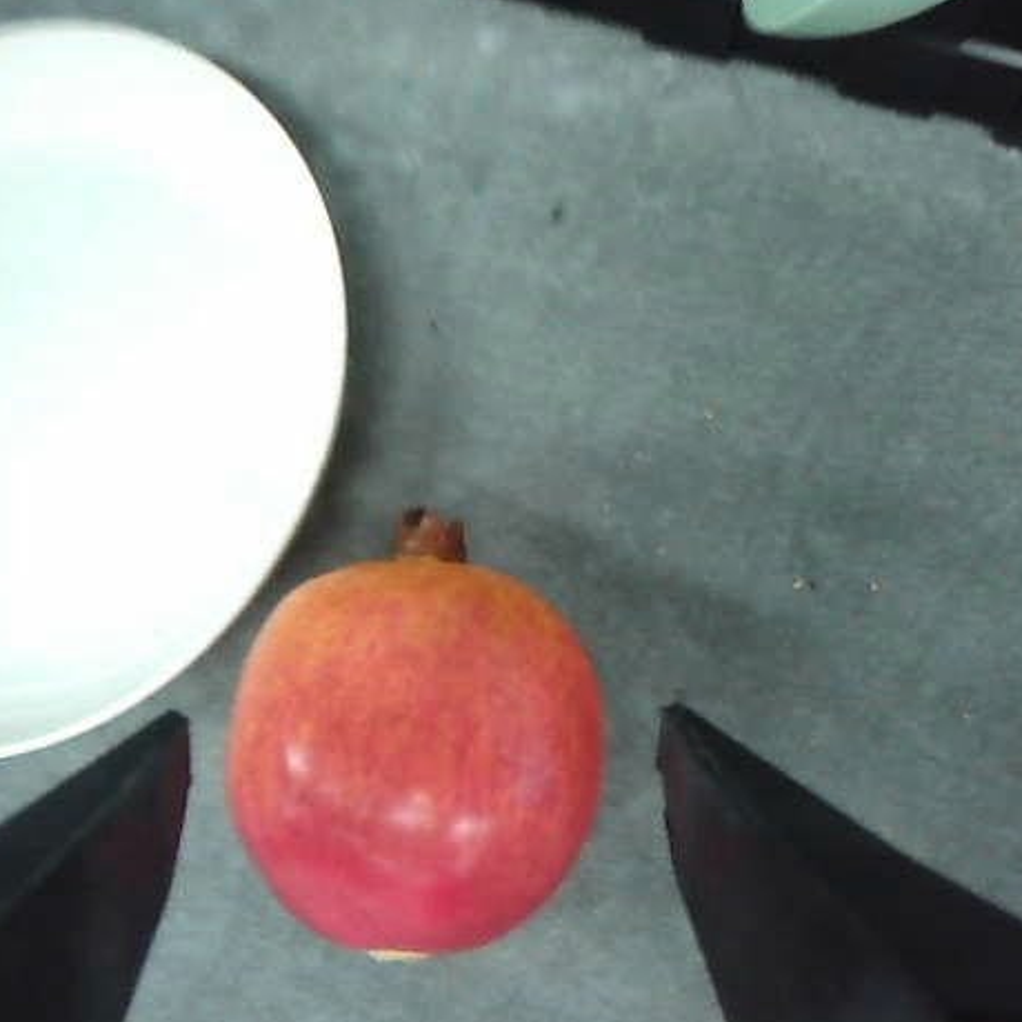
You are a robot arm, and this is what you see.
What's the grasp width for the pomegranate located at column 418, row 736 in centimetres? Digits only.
7.5
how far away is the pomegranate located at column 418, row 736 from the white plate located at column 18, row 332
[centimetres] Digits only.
18.9
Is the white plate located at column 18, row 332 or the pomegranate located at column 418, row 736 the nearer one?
pomegranate
